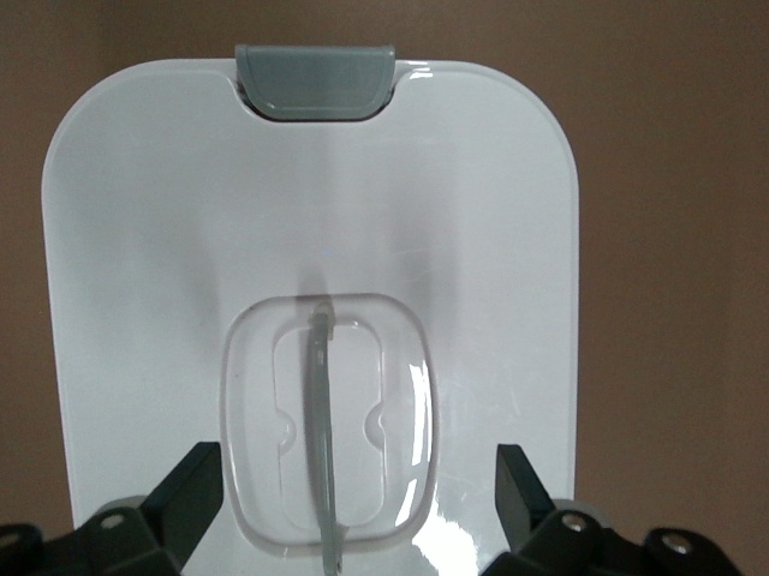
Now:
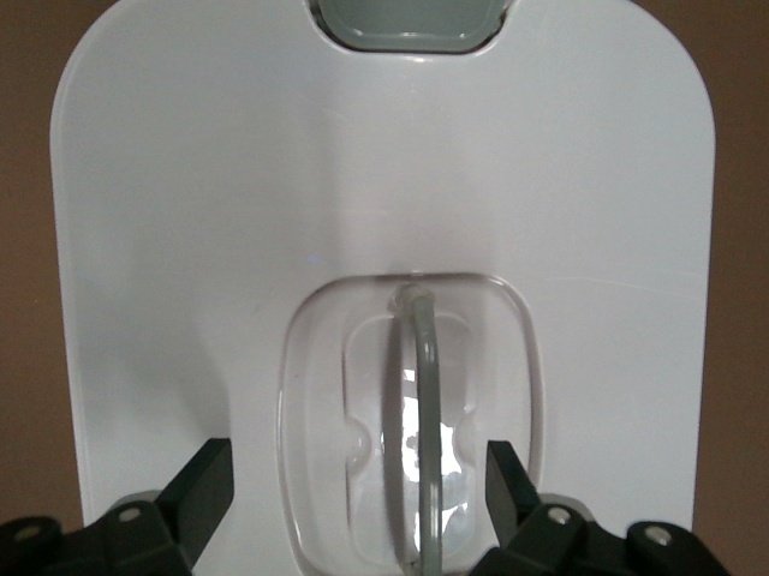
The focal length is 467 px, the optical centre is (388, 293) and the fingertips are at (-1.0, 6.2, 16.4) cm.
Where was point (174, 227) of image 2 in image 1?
[135, 260]
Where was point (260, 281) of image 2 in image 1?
[204, 301]
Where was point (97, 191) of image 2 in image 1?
[76, 232]
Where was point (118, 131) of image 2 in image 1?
[91, 186]
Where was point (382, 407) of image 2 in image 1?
[304, 400]
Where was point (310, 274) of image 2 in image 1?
[244, 295]
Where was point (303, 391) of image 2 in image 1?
[242, 388]
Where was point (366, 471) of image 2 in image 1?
[293, 452]
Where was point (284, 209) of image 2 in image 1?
[221, 245]
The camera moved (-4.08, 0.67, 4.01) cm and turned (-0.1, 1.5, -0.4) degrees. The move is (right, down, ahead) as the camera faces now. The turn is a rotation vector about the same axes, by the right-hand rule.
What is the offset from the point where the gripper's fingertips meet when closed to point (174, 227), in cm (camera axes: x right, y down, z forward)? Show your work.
In image 1: (135, 260)
Lens distortion: small
With the camera's turn undone = (135, 260) rotated by (0.1, -1.5, 0.4) degrees = (119, 257)
Disparity in x = 119 − 174 = -55 px
Pixels from centre = 119 − 388 = -269 px
Depth = (focal length × move right − pixels from centre × move ahead) / disparity = (467 × (-4.08) − (-269) × 4.01) / (-55) = (-1905.36 − (-1078.69)) / (-55) = -826.67 / (-55) = 15.0 cm
Right of the camera = (x − centre x) × depth / focal length = (174 − 388) × 15.0 / 467 = -6.9 cm
Down from the camera = (y − centre y) × depth / focal length = (227 − 293) × 15.0 / 467 = -2.1 cm
Offset = (right, down, depth) − fingertips = (-6.9, -2.1, 15.0) − (-1.0, 6.2, 16.4) = (-5.9, -8.3, -1.4) cm
Is that point where the fingertips would close? no
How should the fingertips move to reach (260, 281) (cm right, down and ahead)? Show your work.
In image 1: (204, 301)
Lens distortion: small
With the camera's turn undone = (204, 301) rotated by (0.1, -1.5, 0.4) degrees = (190, 299)
Disparity in x = 190 − 260 = -70 px
Pixels from centre = 190 − 388 = -198 px
Depth = (focal length × move right − pixels from centre × move ahead) / disparity = (467 × (-4.08) − (-198) × 4.01) / (-70) = (-1905.36 − (-793.98)) / (-70) = -1111.38 / (-70) = 15.9 cm
Right of the camera = (x − centre x) × depth / focal length = (260 − 388) × 15.9 / 467 = -4.4 cm
Down from the camera = (y − centre y) × depth / focal length = (281 − 293) × 15.9 / 467 = -0.4 cm
Offset = (right, down, depth) − fingertips = (-4.4, -0.4, 15.9) − (-1.0, 6.2, 16.4) = (-3.4, -6.6, -0.5) cm
Is that point where the fingertips would close? no
